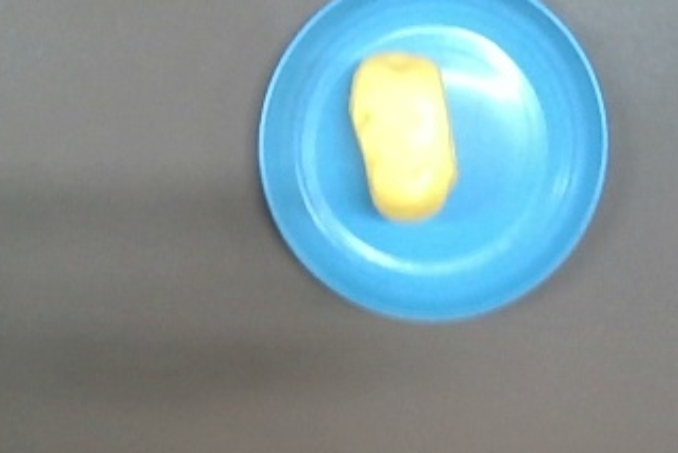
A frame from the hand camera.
[request] If claim one is that the yellow potato is narrower than the light-blue plate at (521, 90) and claim two is that the yellow potato is wider than the light-blue plate at (521, 90), which is mistaken, claim two or claim one?
[reply] Claim two.
[request] If the arm's fingers were set just wide enough for the yellow potato, would they be too wide for the light-blue plate at (521, 90)?
[reply] No.
